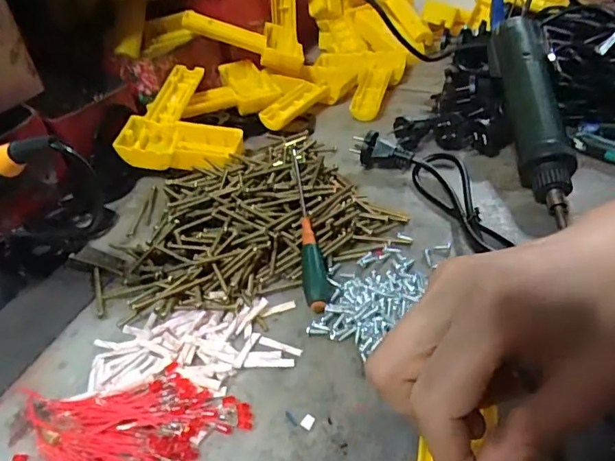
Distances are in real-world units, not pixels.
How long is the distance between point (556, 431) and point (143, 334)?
0.249 m

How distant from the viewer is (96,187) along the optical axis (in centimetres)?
47.7

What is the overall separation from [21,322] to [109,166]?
18.9cm

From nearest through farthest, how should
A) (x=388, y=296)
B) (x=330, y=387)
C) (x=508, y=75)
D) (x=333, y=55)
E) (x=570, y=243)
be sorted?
(x=570, y=243)
(x=330, y=387)
(x=388, y=296)
(x=508, y=75)
(x=333, y=55)

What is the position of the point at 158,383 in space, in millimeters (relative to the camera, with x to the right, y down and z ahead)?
(-88, 90, 293)

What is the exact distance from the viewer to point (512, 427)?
0.173 metres

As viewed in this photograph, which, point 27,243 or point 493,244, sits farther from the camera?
point 27,243

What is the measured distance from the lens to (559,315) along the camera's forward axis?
0.165 meters

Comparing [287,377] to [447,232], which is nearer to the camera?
[287,377]

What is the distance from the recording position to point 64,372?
317 millimetres

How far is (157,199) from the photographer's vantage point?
0.463 metres

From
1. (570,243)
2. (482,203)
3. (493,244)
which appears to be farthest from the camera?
(482,203)

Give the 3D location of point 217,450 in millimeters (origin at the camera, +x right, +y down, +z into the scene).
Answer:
(-49, 119, 268)

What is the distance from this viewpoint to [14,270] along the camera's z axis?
39.1cm

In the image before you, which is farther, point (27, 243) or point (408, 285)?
point (27, 243)

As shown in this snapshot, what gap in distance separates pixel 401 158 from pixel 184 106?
24.2 centimetres

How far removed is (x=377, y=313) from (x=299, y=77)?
374 millimetres

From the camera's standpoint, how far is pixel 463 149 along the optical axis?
1.570 ft

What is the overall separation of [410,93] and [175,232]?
1.145 ft

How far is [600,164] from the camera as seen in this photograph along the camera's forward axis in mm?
436

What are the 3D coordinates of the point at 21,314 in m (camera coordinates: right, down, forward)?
(-0.209, 0.062, 0.363)

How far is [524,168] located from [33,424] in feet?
1.294

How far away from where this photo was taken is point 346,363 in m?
0.303
